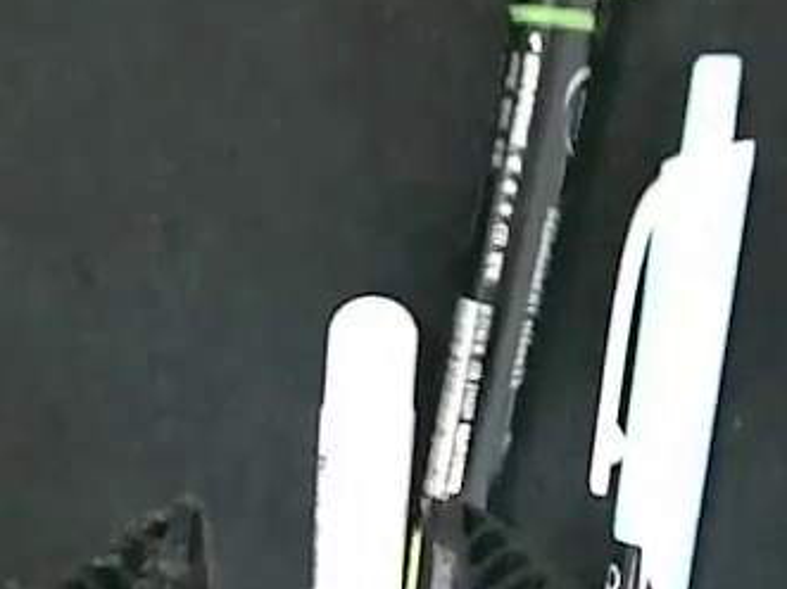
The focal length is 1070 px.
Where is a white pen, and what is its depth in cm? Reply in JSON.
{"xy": [683, 248], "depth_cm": 14.2}
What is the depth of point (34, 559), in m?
0.165
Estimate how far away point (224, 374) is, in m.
0.154
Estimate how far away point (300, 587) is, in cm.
16.3
